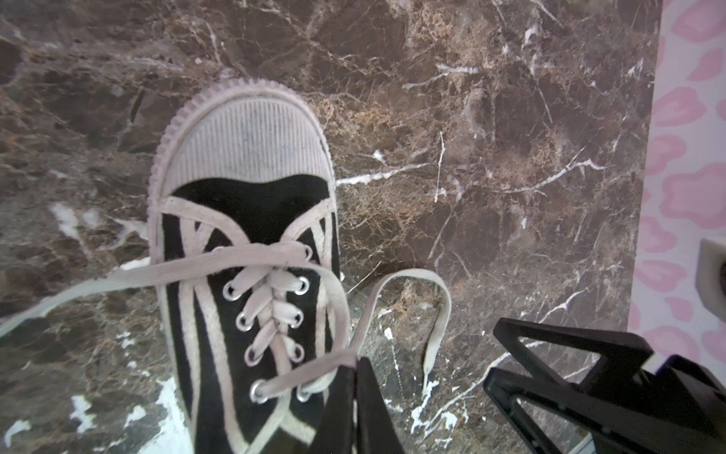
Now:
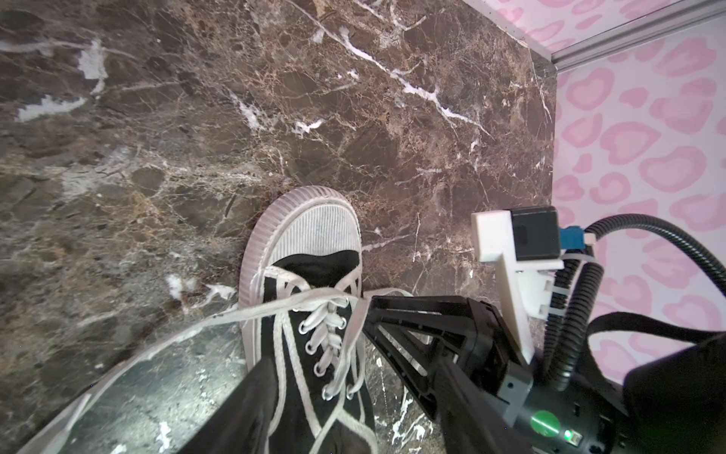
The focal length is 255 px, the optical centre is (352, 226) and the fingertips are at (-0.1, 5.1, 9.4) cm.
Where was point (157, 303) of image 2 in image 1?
[41, 241]
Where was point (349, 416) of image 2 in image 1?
[303, 425]
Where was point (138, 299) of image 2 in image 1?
[11, 234]
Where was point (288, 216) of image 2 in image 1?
[191, 117]
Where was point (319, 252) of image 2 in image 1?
[252, 177]
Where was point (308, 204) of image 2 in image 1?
[224, 98]
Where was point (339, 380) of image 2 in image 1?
[287, 370]
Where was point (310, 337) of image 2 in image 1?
[243, 306]
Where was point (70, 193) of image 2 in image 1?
out of view
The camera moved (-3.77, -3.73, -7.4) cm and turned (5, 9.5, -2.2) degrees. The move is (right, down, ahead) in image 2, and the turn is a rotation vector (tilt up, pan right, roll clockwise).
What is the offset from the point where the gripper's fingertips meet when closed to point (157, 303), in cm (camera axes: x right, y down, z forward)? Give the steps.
In image 1: (41, 241)
Lens distortion: small
Corrected for the turn = (41, 241) rotated by (-5, -9.5, 2.2) degrees = (-97, 254)
Parallax in x = -97 - 157 = -254 px
Pixels from centre = -97 - 352 = -449 px
Depth = (focal length · move right - pixels from centre · move ahead) / parallax = (255 · (-3.77) - (-449) · (-7.4)) / (-254) = (-961.35 - 3322.6) / (-254) = -4283.95 / (-254) = 16.9 cm
Right of the camera ≈ -13.0 cm
Down from the camera ≈ 4.7 cm
Offset = (right, down, depth) - fingertips = (-13.0, 4.7, 16.9) - (-0.1, 5.1, 9.4) = (-12.9, -0.4, 7.5) cm
If I closed now, would that point be between the fingertips? no
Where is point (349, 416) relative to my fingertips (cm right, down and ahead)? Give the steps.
In image 1: (303, 425)
Lens distortion: small
Corrected for the turn = (303, 425) rotated by (-5, -9.5, 2.2) degrees = (242, 473)
Parallax in x = 242 - 349 = -107 px
Pixels from centre = 242 - 352 = -110 px
Depth = (focal length · move right - pixels from centre · move ahead) / parallax = (255 · (-3.77) - (-110) · (-7.4)) / (-107) = (-961.35 - 814) / (-107) = -1775.35 / (-107) = 16.6 cm
Right of the camera ≈ -0.2 cm
Down from the camera ≈ 11.6 cm
Offset = (right, down, depth) - fingertips = (-0.2, 11.6, 16.6) - (-0.1, 5.1, 9.4) = (-0.1, 6.5, 7.2) cm
If I closed now, would that point be between the fingertips? no
